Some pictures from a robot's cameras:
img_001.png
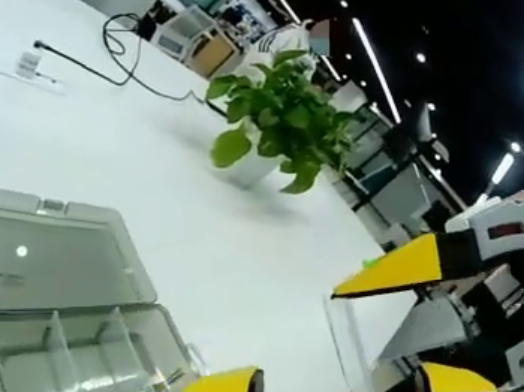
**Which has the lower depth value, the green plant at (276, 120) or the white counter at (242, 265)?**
the white counter

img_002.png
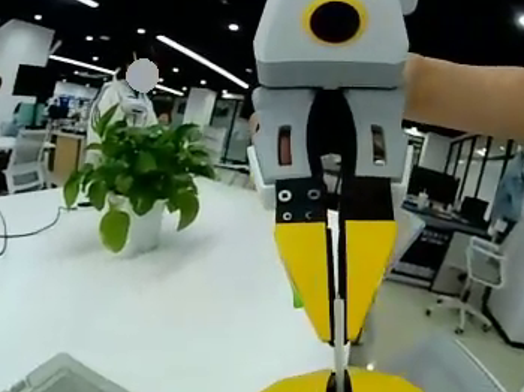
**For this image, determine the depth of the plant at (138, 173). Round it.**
0.63 meters

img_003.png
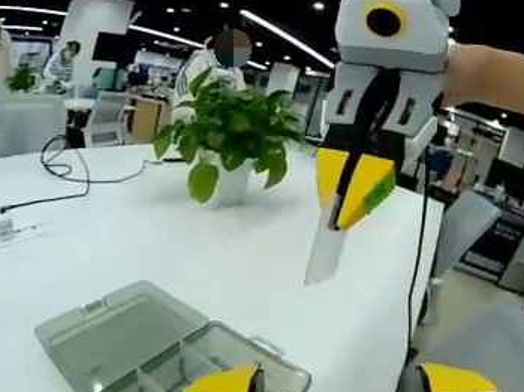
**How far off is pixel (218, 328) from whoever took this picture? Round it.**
0.30 meters

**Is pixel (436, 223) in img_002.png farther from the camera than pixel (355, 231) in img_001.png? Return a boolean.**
true

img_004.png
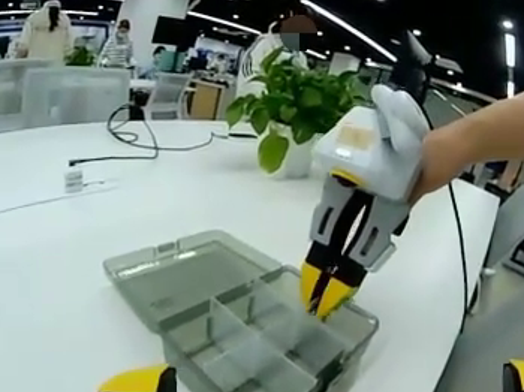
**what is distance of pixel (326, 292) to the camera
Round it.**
0.26 meters

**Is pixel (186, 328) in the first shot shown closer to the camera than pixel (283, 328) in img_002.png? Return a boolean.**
true

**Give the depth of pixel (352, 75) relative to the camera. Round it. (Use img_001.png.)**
5.65 meters

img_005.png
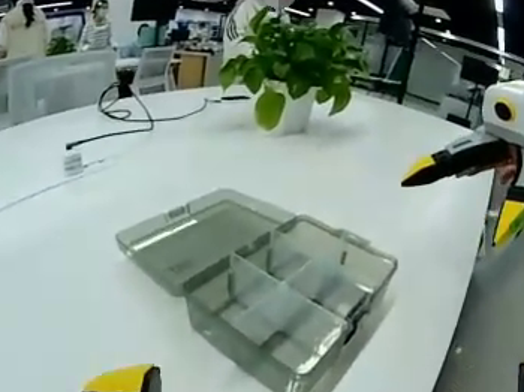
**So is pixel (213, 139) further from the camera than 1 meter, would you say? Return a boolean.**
false

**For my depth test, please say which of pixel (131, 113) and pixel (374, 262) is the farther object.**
pixel (131, 113)

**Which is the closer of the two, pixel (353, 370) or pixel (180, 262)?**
pixel (353, 370)

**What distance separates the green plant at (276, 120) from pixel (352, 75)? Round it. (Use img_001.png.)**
5.72 meters

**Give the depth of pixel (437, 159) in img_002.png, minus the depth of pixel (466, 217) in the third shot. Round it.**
3.40 meters

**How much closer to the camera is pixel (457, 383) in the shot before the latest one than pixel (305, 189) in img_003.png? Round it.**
0.89 meters

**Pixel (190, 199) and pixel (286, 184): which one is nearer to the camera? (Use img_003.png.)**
pixel (190, 199)

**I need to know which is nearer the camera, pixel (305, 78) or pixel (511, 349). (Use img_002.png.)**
pixel (305, 78)

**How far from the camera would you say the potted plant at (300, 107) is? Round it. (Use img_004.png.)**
0.70 meters

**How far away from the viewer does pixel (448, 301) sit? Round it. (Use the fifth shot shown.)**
0.29 meters

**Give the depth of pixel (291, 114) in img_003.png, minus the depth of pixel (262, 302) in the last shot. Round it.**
0.48 meters

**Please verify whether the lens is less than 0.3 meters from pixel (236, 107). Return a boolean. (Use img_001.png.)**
false

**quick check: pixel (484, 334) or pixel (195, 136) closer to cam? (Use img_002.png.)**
pixel (195, 136)

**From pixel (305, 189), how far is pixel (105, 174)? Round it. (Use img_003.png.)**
0.68 meters

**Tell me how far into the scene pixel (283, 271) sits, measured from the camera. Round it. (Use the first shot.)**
0.59 meters

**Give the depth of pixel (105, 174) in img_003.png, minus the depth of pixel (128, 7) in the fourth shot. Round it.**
-3.64 meters

